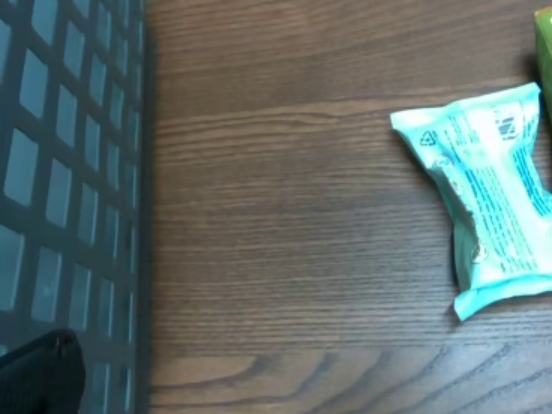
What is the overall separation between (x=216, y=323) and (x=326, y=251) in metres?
0.077

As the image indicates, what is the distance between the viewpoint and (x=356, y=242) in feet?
0.947

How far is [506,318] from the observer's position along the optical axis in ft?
0.826

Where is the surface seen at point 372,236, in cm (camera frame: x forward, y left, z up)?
(28.7, -5.8, -1.7)

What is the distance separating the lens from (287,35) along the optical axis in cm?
35.9

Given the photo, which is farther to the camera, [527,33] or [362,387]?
[527,33]

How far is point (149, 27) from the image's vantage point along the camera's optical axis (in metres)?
0.389

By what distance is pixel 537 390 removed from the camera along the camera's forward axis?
23.6 cm

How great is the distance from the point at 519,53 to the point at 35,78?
0.282 meters

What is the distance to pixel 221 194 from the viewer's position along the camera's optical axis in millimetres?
324

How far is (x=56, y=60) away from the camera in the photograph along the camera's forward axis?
21.4 cm

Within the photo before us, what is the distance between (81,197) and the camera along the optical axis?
224 mm

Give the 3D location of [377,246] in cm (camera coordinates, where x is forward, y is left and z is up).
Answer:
(28.5, -6.0, -2.3)

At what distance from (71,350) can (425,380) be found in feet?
0.684

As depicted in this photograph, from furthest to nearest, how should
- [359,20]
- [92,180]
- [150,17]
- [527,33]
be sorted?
[150,17] > [359,20] > [527,33] > [92,180]

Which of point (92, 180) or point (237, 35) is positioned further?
point (237, 35)

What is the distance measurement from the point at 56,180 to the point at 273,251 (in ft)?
0.442

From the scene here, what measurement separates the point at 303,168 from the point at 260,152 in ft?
0.110

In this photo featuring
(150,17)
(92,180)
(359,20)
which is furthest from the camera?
(150,17)

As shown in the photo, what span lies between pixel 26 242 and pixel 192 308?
0.136 m

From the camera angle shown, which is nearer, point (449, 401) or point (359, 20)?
point (449, 401)

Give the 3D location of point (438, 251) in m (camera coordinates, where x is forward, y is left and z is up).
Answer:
(0.274, -0.094, -0.026)

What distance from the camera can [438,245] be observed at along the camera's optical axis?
27.5cm
